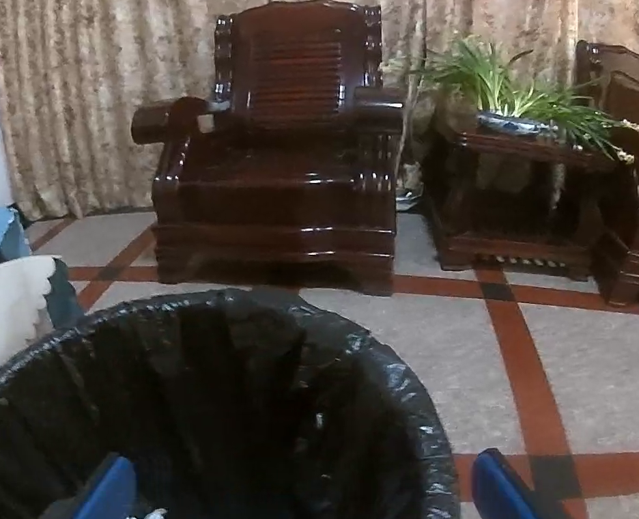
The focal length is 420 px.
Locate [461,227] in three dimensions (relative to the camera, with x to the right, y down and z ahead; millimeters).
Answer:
(500, -126, 1426)

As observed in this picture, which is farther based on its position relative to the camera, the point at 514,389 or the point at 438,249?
the point at 438,249

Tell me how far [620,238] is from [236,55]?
167.1cm

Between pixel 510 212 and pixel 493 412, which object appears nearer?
pixel 493 412

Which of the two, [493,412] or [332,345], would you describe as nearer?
[332,345]

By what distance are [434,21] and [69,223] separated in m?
2.166

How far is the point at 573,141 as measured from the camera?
4.233ft

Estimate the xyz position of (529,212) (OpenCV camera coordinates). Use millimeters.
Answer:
(914, -236, 1676)

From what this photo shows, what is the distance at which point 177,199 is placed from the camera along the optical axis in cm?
128.8

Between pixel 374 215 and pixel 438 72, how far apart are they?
0.736 metres

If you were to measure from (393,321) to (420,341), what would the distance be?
0.109 metres

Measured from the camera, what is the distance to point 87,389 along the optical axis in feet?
0.981

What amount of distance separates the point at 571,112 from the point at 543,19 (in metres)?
0.615

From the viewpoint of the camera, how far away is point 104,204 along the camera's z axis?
7.300 feet

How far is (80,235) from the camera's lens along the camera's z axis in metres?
1.956

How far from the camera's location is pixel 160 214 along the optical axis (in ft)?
4.346

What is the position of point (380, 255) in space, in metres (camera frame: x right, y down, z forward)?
(0.184, -0.013, 1.266)

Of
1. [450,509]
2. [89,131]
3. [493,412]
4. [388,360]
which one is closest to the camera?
[450,509]

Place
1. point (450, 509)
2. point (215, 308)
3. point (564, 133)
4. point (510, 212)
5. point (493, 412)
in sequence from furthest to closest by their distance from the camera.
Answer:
point (510, 212) → point (564, 133) → point (493, 412) → point (215, 308) → point (450, 509)

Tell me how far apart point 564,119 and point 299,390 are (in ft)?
4.912

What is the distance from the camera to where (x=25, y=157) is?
2.101 m

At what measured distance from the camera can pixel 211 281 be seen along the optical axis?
1.413 metres

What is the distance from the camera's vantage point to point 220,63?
164.0cm
